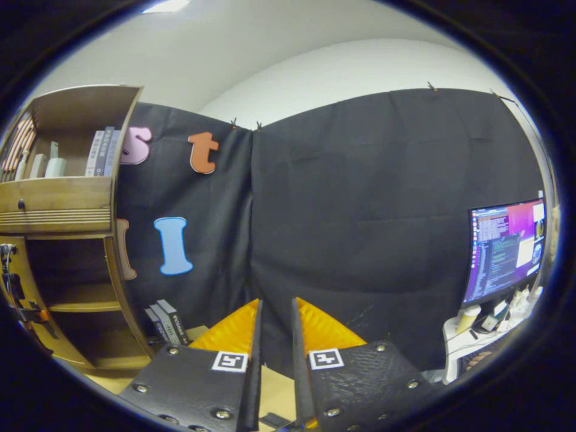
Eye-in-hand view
lens-to-spot at pixel (281, 233) distance (m): 0.938
the spot at pixel (196, 195) range from camera (m): 0.917
more remote of the spot at pixel (153, 275) and the spot at pixel (201, 138): spot at pixel (201, 138)
estimated depth of the spot at pixel (267, 347) (m): 0.929
measured distance the spot at pixel (281, 233) to the spot at pixel (196, 195) (m): 0.490
camera depth of the spot at pixel (345, 288) (m): 0.715
distance the spot at pixel (345, 288) to the spot at pixel (267, 347) (m): 0.717
